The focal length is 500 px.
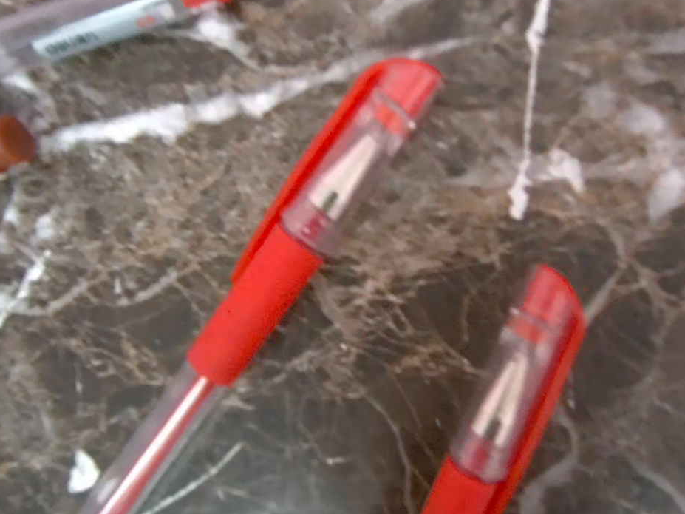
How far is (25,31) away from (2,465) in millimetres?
84

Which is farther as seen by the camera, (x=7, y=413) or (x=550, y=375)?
(x=7, y=413)

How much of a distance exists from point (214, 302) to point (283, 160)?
0.030 metres

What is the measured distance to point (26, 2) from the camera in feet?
0.375

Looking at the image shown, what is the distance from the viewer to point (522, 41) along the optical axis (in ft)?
0.294

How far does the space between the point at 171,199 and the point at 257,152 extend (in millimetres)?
20

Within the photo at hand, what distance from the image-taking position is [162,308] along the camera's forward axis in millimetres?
107

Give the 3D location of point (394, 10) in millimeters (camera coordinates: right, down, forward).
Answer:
(10, -43, 95)

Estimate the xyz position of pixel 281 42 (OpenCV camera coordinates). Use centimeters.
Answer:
(-1.1, -3.8, 10.1)

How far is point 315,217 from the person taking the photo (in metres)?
0.090

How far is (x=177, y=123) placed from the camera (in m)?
0.106

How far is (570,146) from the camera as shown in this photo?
8.8 cm

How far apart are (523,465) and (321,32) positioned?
8.6 cm

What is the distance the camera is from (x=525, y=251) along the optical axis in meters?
0.090

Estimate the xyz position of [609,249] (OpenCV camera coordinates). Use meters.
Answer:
(0.049, -0.001, 0.086)

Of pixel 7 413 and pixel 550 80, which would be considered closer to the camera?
pixel 550 80

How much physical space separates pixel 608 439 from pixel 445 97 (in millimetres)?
67

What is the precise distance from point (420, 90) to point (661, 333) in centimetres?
6.1

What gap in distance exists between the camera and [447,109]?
0.093 metres

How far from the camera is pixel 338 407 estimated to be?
0.099m

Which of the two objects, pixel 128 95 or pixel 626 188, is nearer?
pixel 626 188
